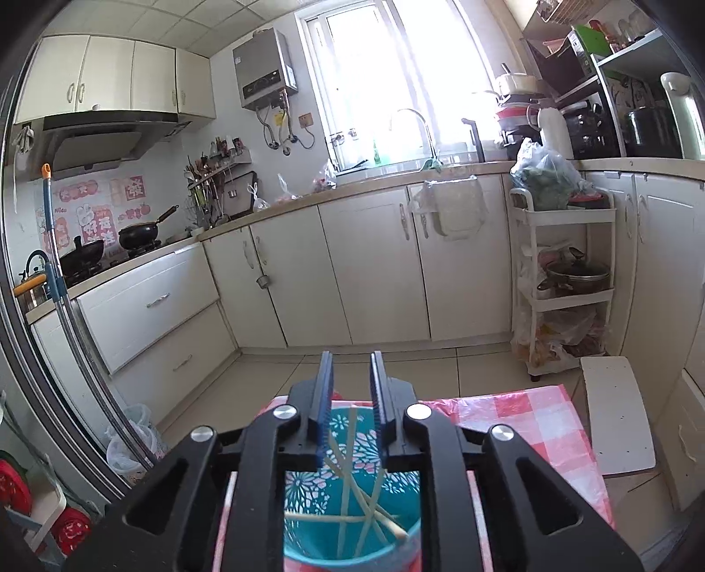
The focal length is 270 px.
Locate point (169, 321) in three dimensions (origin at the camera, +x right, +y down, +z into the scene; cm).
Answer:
(-85.3, 12.6, 105.1)

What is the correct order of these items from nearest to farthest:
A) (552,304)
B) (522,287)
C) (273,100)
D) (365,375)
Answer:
1. (552,304)
2. (522,287)
3. (365,375)
4. (273,100)

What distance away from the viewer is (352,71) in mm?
1296

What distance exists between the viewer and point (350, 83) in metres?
1.33

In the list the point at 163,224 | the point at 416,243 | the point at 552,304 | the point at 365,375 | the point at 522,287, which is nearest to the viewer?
the point at 552,304

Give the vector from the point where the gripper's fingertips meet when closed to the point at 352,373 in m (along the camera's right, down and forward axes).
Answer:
(-0.002, 0.317, 1.056)

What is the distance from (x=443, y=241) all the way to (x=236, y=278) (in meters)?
1.00

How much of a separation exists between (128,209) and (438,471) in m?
2.02

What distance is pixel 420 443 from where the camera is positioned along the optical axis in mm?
70

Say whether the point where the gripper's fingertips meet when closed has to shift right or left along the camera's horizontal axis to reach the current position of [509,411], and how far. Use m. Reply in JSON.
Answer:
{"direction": "right", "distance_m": 0.219}

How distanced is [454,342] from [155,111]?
1.99m

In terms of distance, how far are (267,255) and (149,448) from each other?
3.138ft

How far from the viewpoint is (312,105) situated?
1.37 m

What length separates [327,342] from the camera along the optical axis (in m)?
1.32

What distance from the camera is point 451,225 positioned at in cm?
83.5

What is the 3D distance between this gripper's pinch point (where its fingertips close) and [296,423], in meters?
0.06

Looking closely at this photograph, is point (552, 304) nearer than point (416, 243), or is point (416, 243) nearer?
point (552, 304)

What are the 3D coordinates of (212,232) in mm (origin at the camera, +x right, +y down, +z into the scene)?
(-732, -327, 1254)

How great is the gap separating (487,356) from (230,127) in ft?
6.89

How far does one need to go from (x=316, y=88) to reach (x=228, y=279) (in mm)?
1288

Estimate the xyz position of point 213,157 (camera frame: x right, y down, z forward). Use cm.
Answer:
(-96.8, -95.8, 153.8)

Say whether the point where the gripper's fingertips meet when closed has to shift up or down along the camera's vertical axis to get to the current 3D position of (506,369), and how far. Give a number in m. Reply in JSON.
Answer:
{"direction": "down", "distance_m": 0.263}

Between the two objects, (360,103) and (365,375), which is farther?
(360,103)

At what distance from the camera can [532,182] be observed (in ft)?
2.04

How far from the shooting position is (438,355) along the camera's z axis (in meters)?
1.15

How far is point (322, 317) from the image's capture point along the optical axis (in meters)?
1.27

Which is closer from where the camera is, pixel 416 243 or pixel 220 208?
pixel 416 243
